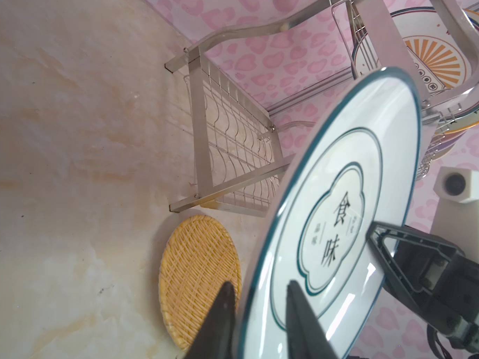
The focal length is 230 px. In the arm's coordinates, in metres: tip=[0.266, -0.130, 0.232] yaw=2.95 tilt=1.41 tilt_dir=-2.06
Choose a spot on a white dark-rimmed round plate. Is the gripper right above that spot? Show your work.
White dark-rimmed round plate: pixel (348, 181)
Going straight down, the gripper lands at: (3, 340)
Gap right in the picture ≈ 0.026 m
Gap up in the picture ≈ 0.055 m
Picture right, in the arm's axes = (cos(yaw), sin(yaw)) = (cos(2.95), sin(2.95)) = (-0.982, 0.190)
Picture up, in the arm's axes = (-sin(yaw), cos(yaw)) = (-0.190, -0.982)
Move = gap right · picture right + gap up · picture up = 0.026 · (-0.982, 0.190) + 0.055 · (-0.190, -0.982) = (-0.036, -0.049) m
Target = tip + move = (0.266, -0.130) + (-0.036, -0.049) = (0.230, -0.179) m
Length of the move = √((-0.036)² + (-0.049)²) = 0.061 m
Lined up (within 0.02 m)? 0.061 ≥ 0.02, so no
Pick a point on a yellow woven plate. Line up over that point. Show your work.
Yellow woven plate: pixel (199, 261)
Going straight down, the gripper lands at: (3, 340)
Gap right in the picture ≈ 0.178 m
Gap up in the picture ≈ 0.116 m
Picture right, in the arm's axes = (cos(yaw), sin(yaw)) = (cos(2.95), sin(2.95)) = (-0.982, 0.190)
Picture up, in the arm's axes = (-sin(yaw), cos(yaw)) = (-0.190, -0.982)
Move = gap right · picture right + gap up · picture up = 0.178 · (-0.982, 0.190) + 0.116 · (-0.190, -0.982) = (-0.197, -0.080) m
Target = tip + move = (0.266, -0.130) + (-0.197, -0.080) = (0.069, -0.210) m
Length of the move = √((-0.197)² + (-0.080)²) = 0.213 m
Lined up already (within 0.02 m)? 0.213 ≥ 0.02, so no
